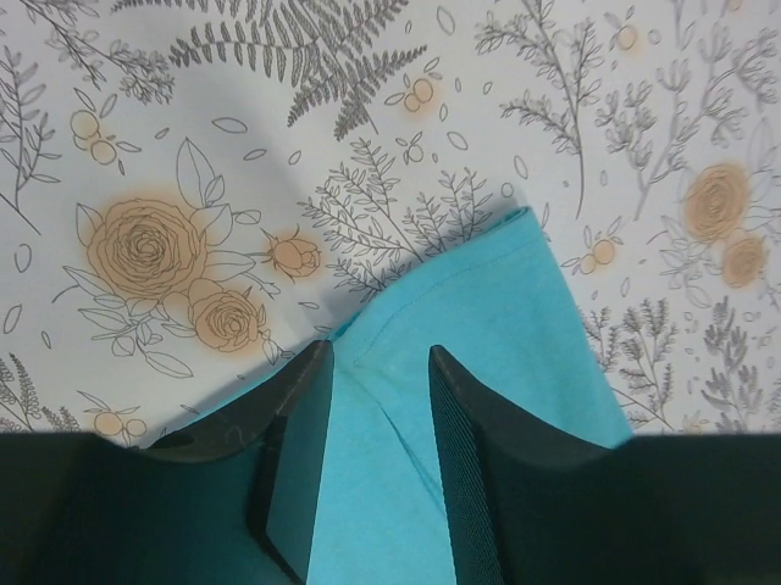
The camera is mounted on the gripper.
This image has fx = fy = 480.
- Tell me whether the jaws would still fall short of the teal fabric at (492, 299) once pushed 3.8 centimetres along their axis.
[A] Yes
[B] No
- A
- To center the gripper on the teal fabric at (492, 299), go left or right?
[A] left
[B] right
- B
